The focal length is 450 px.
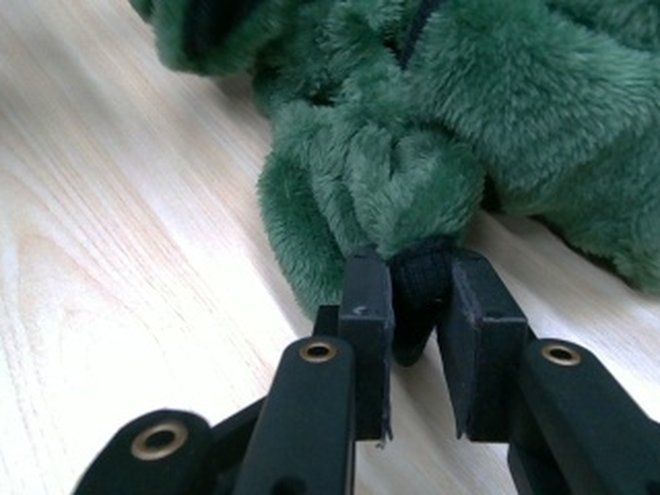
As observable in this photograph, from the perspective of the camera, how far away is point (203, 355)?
0.127 meters

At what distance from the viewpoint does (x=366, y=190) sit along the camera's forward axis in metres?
0.113

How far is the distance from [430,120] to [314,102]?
0.137 ft

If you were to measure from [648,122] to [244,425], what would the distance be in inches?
4.08

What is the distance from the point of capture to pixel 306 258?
0.349 ft

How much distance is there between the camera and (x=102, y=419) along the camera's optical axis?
12.3 centimetres

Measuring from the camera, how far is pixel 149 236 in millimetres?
152

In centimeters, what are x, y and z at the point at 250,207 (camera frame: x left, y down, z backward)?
(2.6, -1.3, -15.2)

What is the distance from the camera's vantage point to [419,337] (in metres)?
0.089

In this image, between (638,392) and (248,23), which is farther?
(248,23)

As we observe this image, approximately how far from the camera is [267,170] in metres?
0.132

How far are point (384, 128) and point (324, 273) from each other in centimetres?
4.4

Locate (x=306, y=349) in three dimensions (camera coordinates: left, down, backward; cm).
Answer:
(0.3, 1.5, -6.7)

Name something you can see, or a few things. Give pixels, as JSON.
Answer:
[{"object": "dark band", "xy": [419, 283]}]

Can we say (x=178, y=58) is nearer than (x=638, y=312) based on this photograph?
No

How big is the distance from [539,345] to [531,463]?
0.055 ft

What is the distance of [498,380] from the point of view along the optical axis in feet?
0.222

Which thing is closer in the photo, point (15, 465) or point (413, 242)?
point (413, 242)
